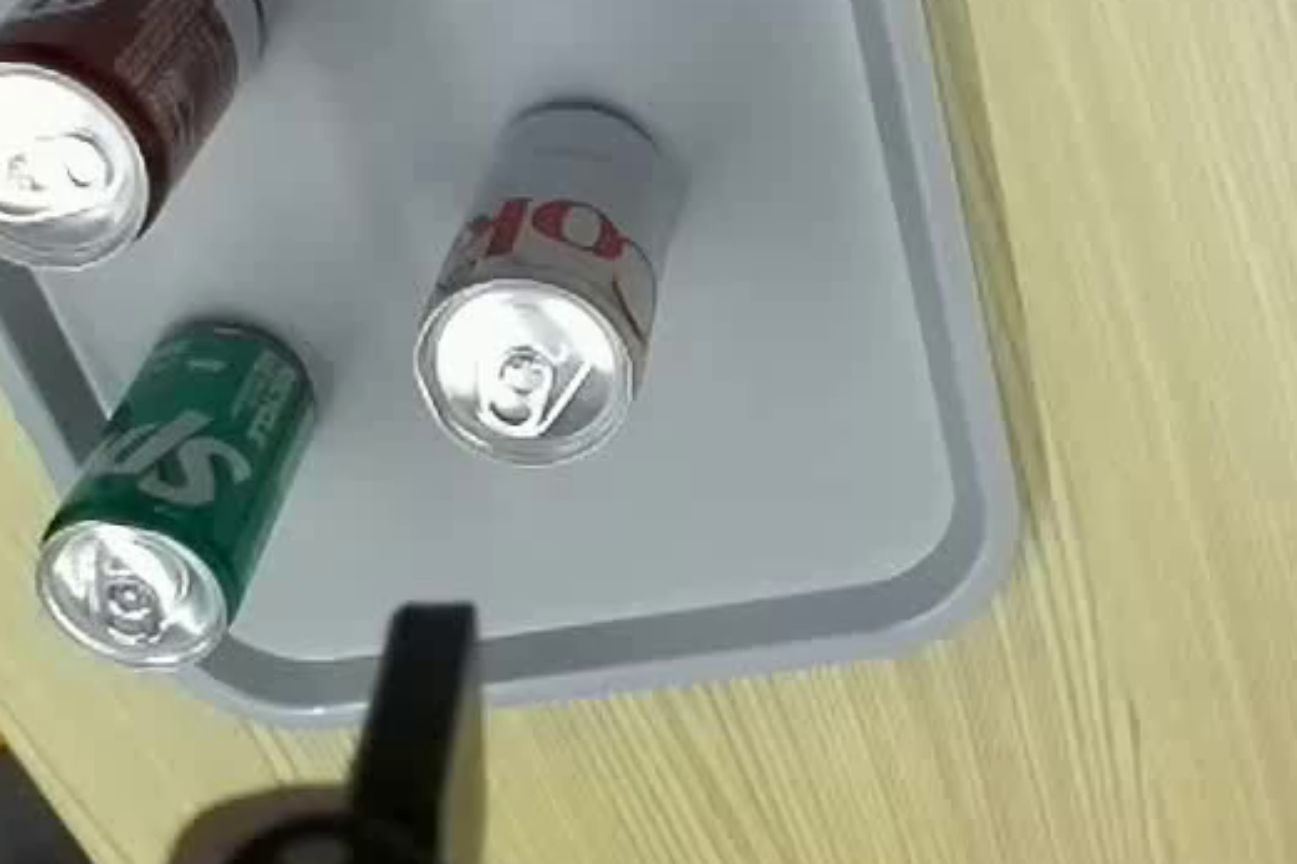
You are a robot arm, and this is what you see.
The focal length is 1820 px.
If a plate must go to the right of both the green Sprite can at (153, 546) and the silver Diet Coke can at (541, 314) in the image, which one must it go beside, the green Sprite can at (153, 546) or the silver Diet Coke can at (541, 314)?
the silver Diet Coke can
If the image is split into two equal columns numbered 0 and 1 from the left, which holds the green Sprite can at (153, 546), column 1 or column 0?
column 0
